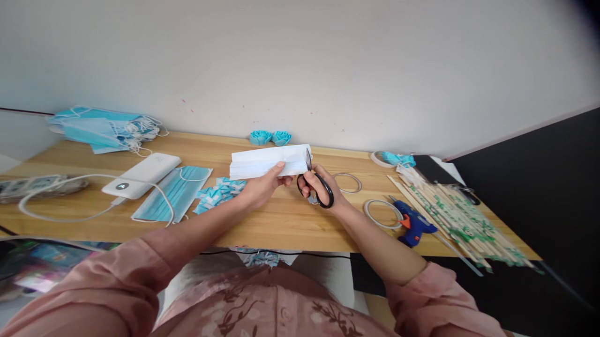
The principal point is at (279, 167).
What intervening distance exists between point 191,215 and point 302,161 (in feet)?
0.875

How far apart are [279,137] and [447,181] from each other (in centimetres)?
58.3

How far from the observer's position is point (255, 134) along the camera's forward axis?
0.457m

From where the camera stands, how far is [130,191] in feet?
0.987

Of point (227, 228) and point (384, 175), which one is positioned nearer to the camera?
point (227, 228)

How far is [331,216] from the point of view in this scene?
338mm

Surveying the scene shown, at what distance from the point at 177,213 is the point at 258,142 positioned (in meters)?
0.317

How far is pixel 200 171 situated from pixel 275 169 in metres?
0.223

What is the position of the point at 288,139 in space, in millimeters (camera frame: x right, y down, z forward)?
(28, -120, 470)

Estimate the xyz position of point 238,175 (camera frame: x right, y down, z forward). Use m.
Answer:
(-0.078, 0.019, 0.279)

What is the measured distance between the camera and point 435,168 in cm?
49.7

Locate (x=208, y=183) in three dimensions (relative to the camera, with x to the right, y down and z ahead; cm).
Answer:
(-17.4, 5.2, 35.7)

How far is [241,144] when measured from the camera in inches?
18.73

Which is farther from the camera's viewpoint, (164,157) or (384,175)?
(384,175)

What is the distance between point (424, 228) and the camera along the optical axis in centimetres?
32.6

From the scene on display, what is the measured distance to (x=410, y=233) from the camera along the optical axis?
0.316 meters

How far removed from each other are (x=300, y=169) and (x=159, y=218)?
0.304 meters

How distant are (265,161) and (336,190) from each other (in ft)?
0.493

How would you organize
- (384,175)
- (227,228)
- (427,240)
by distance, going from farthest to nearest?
1. (384,175)
2. (427,240)
3. (227,228)

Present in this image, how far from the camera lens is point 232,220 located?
0.865ft

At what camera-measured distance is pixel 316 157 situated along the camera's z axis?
0.495 metres

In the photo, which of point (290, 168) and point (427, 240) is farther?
point (427, 240)

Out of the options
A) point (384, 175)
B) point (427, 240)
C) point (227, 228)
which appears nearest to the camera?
point (227, 228)
